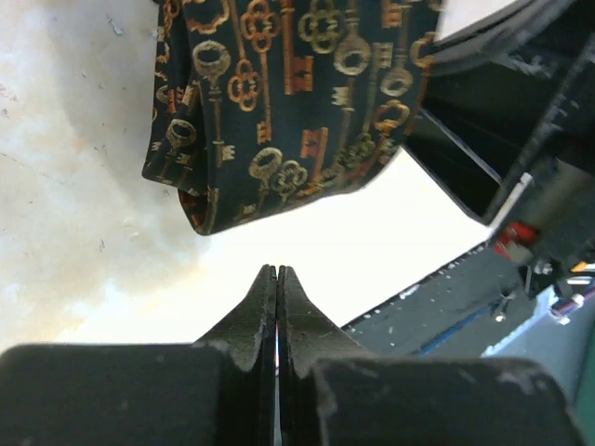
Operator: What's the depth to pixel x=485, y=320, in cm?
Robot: 33.0
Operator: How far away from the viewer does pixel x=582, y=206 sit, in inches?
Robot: 4.2
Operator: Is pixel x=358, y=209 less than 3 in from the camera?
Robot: nope
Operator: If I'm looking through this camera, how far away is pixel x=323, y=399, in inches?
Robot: 1.3
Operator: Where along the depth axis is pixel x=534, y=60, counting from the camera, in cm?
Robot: 10.2
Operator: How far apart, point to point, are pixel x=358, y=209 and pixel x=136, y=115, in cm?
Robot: 12.1
